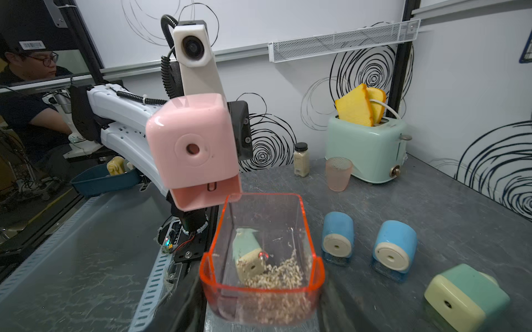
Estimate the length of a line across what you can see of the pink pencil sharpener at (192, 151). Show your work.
Real span ≈ 5.2 cm
Edges: (154, 160), (235, 143)
Apparent span = √((235 - 154)² + (160 - 143)²) = 83 px
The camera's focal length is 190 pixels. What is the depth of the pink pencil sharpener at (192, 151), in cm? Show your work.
Depth = focal length × real span / apparent span = 190 × 5.2 / 83 = 11.9 cm
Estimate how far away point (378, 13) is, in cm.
61.0
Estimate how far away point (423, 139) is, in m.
0.656
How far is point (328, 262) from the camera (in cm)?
38.5
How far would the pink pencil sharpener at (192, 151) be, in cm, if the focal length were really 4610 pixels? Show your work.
Depth = focal length × real span / apparent span = 4610 × 5.2 / 83 = 288.8 cm
